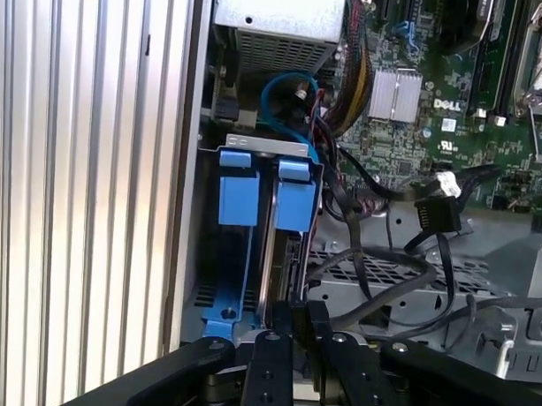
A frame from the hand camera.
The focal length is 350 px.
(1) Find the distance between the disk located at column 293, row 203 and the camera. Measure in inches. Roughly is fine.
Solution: Approx. 8 inches
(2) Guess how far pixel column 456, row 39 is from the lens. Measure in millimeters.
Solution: Approx. 272 millimeters
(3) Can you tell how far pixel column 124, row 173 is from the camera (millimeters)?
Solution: Approx. 339 millimeters
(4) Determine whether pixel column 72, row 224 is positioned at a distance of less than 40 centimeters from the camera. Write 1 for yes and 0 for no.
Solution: 1
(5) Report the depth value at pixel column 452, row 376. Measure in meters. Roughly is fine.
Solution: Approx. 0.09 meters
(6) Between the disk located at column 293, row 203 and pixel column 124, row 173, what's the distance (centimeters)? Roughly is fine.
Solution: Approx. 22 centimeters
